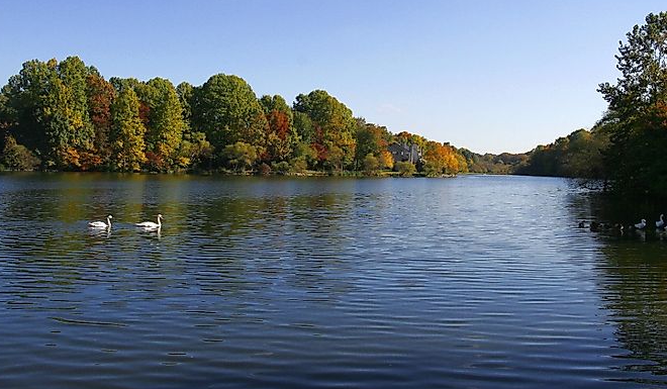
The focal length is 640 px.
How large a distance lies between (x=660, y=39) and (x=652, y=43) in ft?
2.31

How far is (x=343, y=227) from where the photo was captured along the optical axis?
101 ft

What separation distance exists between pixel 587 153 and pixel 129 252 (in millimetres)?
63278

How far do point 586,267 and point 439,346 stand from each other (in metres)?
10.5

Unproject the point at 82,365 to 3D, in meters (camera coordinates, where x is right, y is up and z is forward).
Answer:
(-3.64, -2.48, 9.49)

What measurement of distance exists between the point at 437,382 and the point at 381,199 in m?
47.0

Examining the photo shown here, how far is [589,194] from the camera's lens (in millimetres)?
68587

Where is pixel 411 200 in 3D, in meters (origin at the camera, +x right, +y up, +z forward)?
(6.97, -0.54, 56.18)

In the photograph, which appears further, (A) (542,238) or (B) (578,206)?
(B) (578,206)

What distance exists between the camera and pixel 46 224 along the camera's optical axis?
28.5m

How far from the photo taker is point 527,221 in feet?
117

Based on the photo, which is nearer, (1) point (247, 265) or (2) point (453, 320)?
(2) point (453, 320)

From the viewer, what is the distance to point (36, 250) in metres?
21.2

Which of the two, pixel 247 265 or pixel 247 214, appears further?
pixel 247 214

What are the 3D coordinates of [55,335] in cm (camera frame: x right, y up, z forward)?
(-471, -239, 1109)

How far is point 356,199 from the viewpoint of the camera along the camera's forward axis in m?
54.3

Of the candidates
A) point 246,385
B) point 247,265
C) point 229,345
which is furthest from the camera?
point 247,265

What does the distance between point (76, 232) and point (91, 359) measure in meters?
17.5

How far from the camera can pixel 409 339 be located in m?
10.9

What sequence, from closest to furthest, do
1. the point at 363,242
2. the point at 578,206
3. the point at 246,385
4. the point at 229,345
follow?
the point at 246,385 → the point at 229,345 → the point at 363,242 → the point at 578,206

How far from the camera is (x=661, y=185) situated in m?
44.2

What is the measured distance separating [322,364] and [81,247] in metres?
15.1

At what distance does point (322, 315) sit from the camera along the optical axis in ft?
41.6
